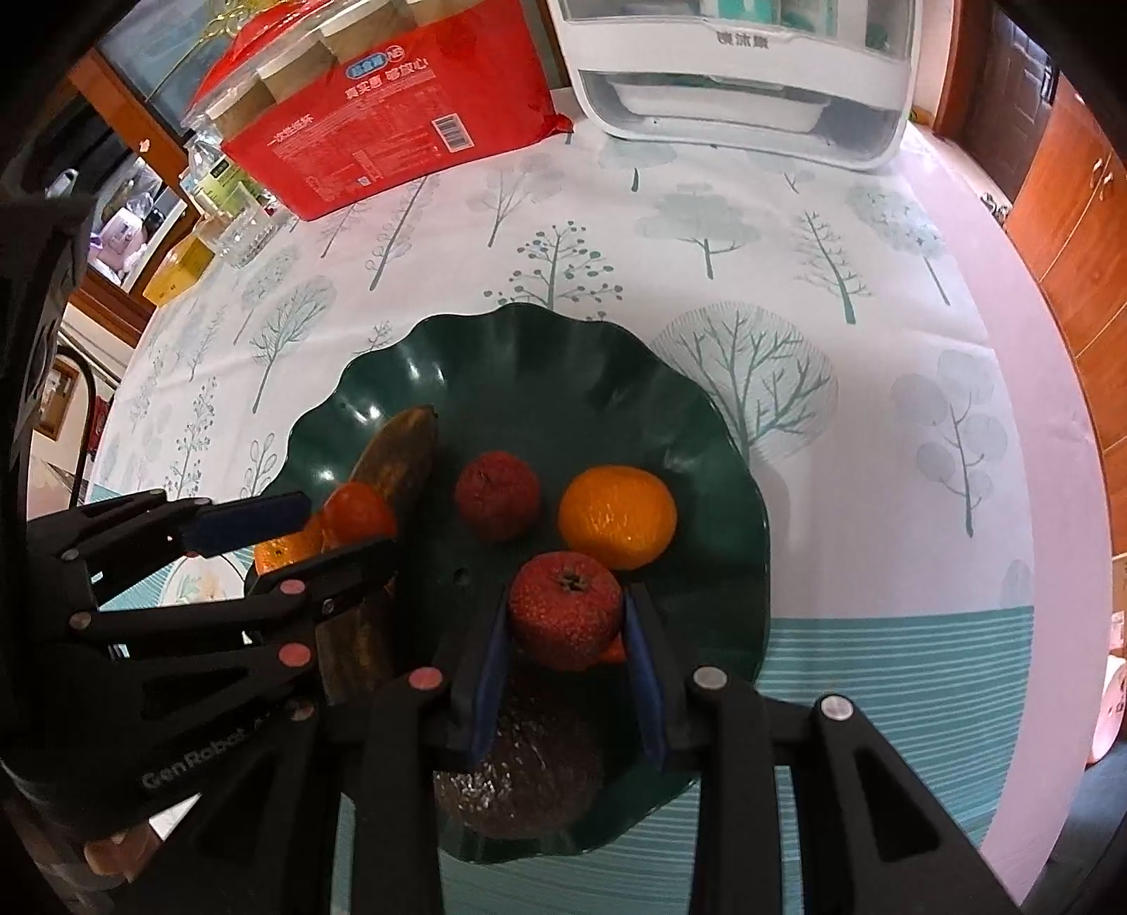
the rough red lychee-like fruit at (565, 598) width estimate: 2.9 cm
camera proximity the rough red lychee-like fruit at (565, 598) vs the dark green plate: the rough red lychee-like fruit
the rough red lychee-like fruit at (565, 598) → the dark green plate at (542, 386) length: 10.7 cm
